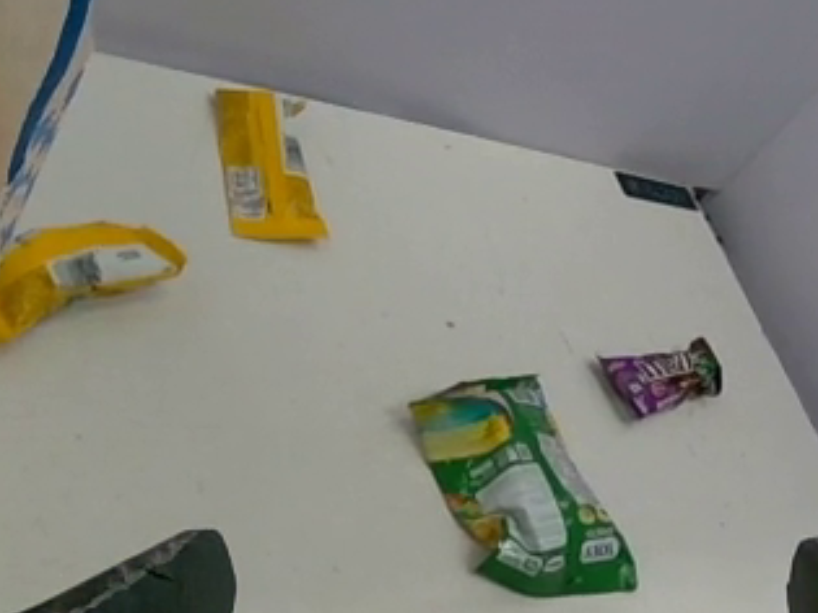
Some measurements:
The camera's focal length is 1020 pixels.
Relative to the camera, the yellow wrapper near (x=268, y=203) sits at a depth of 70.8cm.
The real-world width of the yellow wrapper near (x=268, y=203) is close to 5.4cm.
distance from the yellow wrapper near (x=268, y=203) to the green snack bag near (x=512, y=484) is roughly 26.3cm
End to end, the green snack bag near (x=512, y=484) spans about 15.6cm.
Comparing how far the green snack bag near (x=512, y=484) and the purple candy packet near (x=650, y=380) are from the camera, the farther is the purple candy packet.
